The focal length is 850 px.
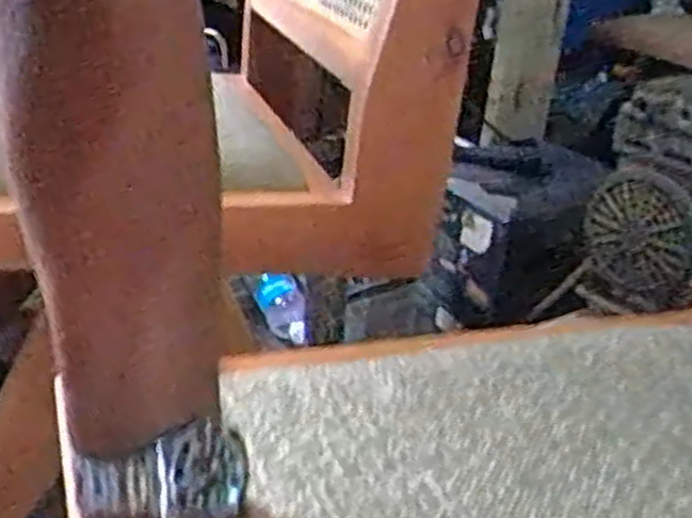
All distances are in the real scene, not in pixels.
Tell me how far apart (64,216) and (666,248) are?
661 mm

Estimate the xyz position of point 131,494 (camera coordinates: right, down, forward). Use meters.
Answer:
(-0.080, 0.088, 0.315)

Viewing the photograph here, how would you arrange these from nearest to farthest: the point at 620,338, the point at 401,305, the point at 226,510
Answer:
the point at 226,510
the point at 620,338
the point at 401,305

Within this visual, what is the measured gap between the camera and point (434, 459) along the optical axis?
41.3 cm

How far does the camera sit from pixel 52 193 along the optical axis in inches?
11.67

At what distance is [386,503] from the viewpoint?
0.385 m

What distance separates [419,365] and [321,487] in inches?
5.05

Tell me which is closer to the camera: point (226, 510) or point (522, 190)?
point (226, 510)

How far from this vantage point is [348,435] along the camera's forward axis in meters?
0.426

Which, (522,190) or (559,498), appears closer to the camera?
(559,498)

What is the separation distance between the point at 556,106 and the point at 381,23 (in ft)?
2.255

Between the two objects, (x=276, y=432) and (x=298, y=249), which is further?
(x=298, y=249)

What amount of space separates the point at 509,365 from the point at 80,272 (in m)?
0.269

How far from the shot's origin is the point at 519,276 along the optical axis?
114.2cm

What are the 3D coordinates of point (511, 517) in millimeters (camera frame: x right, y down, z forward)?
(75, 117, 385)

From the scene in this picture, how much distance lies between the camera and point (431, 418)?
1.447 ft

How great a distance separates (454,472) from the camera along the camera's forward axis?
0.406m

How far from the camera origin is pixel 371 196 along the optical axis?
0.846 m

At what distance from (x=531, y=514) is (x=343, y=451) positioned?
93 millimetres

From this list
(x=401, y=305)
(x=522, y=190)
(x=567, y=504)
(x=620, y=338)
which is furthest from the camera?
(x=401, y=305)

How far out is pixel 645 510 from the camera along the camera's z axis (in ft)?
1.281

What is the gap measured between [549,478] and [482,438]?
38 millimetres

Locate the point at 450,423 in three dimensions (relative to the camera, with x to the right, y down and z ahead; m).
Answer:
(0.054, 0.085, 0.438)
